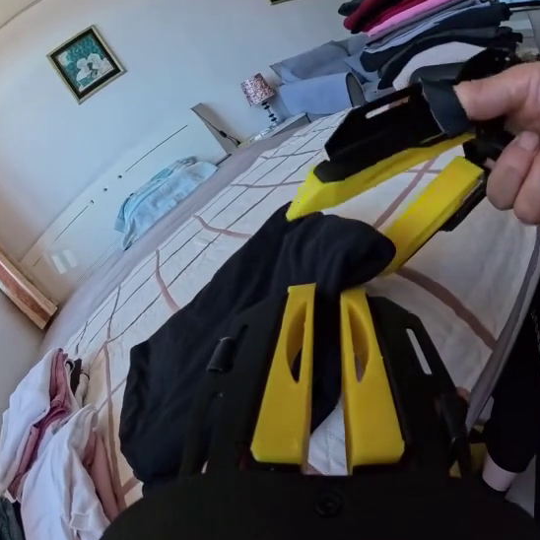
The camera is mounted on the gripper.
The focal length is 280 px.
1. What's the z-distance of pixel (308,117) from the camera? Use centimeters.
223.7 cm
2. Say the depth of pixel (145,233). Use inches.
65.4 in
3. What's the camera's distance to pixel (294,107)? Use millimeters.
2281 mm
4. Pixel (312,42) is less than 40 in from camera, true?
Nope
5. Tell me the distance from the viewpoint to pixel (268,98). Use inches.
89.4 in
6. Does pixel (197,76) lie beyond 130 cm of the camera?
Yep
